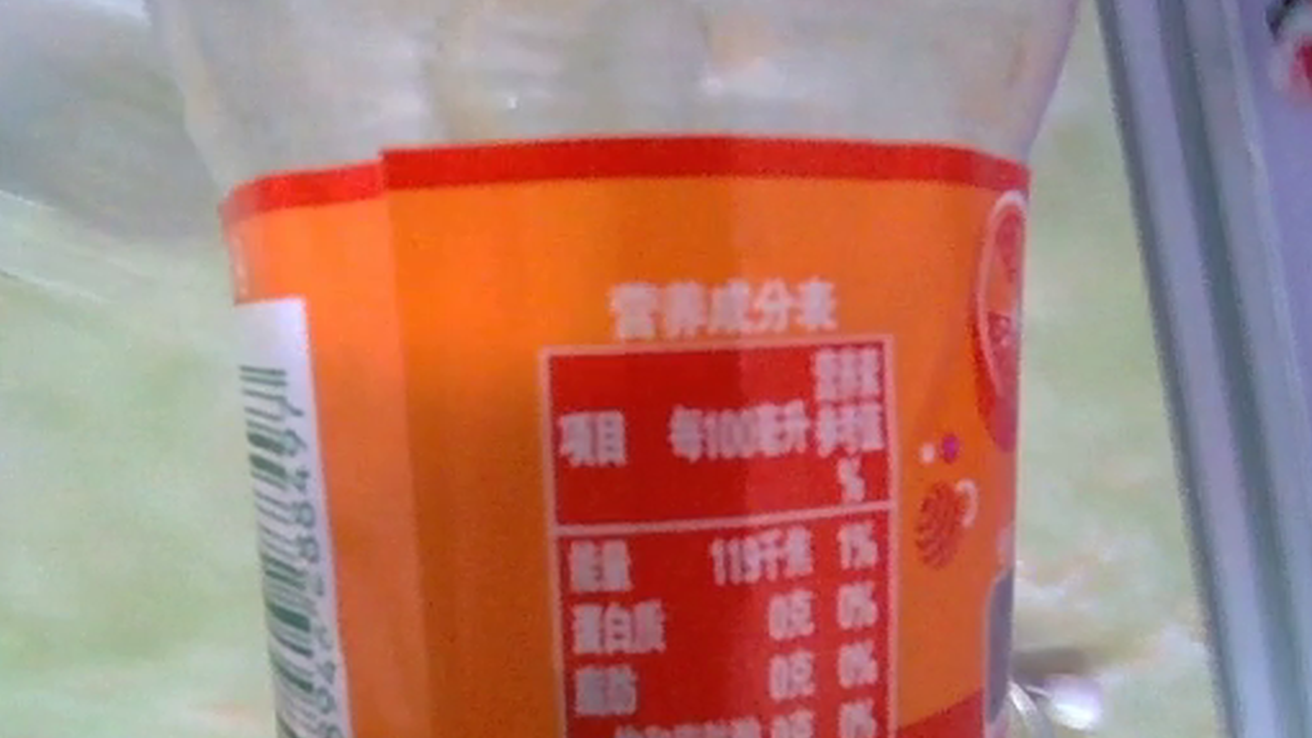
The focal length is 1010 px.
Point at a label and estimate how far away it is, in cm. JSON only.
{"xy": [652, 410], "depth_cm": 5.6}
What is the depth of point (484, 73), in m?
0.059
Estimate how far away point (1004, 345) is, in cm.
6.8
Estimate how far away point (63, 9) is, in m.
0.228
